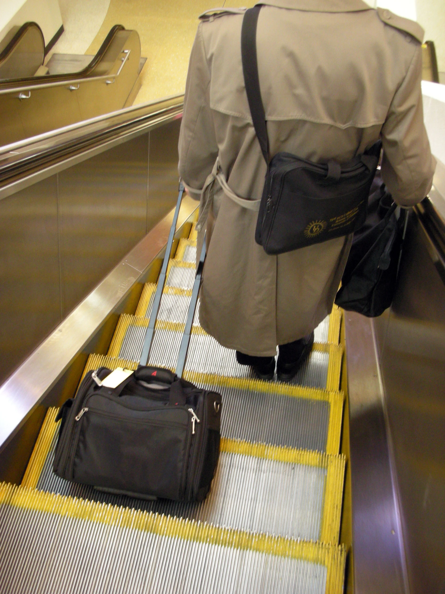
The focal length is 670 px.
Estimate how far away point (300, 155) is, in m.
1.549
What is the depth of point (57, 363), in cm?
207.4
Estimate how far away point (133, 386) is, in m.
1.803
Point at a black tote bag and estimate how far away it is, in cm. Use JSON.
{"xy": [373, 257], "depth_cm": 190.1}
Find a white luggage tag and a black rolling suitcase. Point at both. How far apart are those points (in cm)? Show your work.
White luggage tag: at (113, 378), depth ≈ 179.4 cm
Black rolling suitcase: at (143, 423), depth ≈ 167.9 cm
Difference in the image plane ≈ 13.8 cm
Depth difference = 179.4 - 167.9 = 11.5 cm
Distance = √(difference in the image plane² + depth difference²) = √(13.8² + 11.5²) = 18.0 cm
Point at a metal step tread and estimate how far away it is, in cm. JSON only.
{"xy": [231, 489], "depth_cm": 183.9}
